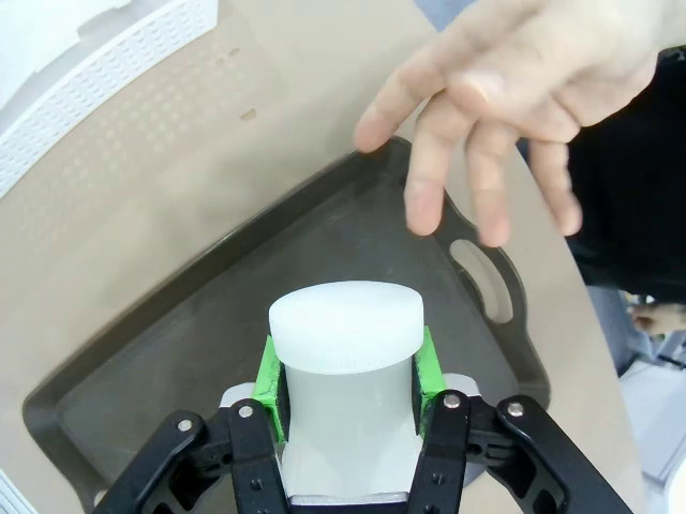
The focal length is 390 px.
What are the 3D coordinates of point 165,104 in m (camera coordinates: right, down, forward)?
(-0.137, -0.125, 0.261)

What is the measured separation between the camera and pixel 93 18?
0.785 ft

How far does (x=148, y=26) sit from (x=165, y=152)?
0.098 meters

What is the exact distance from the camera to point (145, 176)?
26.1 cm

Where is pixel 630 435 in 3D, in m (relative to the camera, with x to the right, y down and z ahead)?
(0.378, 0.223, 0.376)

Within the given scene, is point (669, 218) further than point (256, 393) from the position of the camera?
Yes

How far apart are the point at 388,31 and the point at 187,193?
215 millimetres

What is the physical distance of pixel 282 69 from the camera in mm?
277

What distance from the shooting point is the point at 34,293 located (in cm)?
24.6

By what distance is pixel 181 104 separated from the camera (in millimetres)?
263

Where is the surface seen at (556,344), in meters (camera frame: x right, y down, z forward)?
(0.208, 0.076, 0.336)

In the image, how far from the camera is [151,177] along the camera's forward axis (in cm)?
26.3

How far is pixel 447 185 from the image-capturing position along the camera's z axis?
0.305 metres

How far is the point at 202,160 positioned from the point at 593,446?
50.6 cm

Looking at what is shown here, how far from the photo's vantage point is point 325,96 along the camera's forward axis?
0.284m

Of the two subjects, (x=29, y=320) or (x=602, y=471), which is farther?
(x=602, y=471)

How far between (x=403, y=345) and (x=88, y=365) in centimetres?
25.3

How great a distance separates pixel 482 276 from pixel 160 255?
0.255m

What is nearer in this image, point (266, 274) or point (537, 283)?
point (266, 274)

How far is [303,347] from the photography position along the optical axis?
0.369 feet

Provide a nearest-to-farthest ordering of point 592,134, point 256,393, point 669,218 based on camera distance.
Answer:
point 256,393 < point 669,218 < point 592,134

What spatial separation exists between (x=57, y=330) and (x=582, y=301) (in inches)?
18.89

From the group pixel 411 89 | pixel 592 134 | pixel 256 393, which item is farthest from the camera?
pixel 592 134
